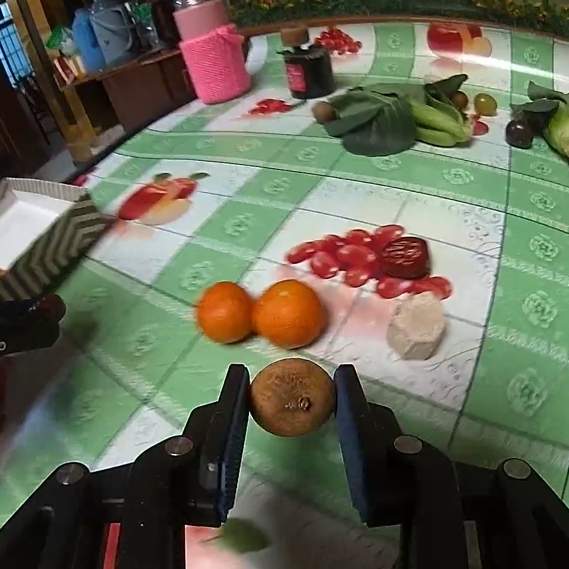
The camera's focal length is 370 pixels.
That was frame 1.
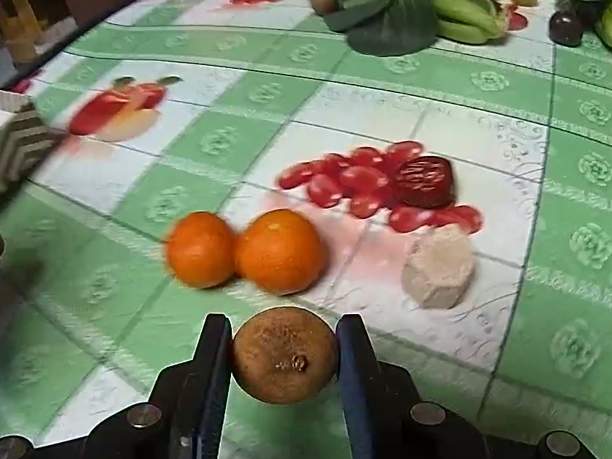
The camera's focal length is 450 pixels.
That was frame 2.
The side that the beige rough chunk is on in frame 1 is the right.
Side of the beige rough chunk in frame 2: right.
